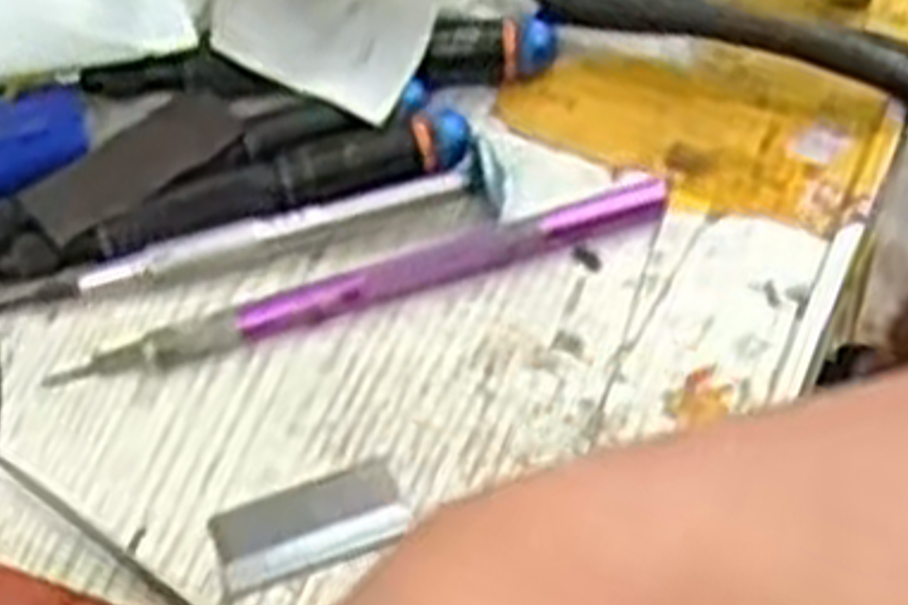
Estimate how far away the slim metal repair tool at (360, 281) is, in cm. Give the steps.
Edge pixels: (61, 383), (670, 191)
Actual size parallel to the image plane ≈ 13.4 cm
Apparent size = √((670 - 61)² + (383 - 191)²) = 639 px
Focal length ≈ 1900 px
Distance from the camera = focal length · actual size / apparent size = 1900 · 13.4 / 639 = 39.8 cm
